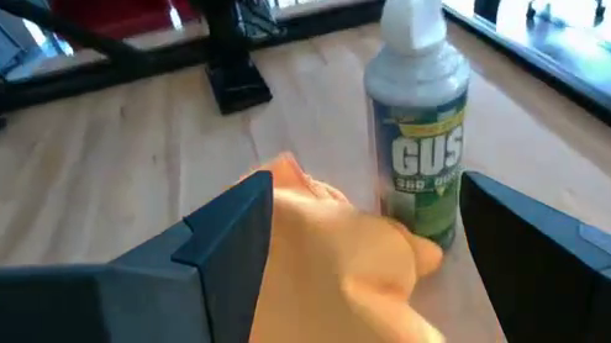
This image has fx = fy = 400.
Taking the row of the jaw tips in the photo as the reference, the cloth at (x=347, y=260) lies below it.
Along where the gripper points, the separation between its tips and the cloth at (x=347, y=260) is 10.9 cm.
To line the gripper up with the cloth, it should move 0.6 cm left and 11.5 cm down.
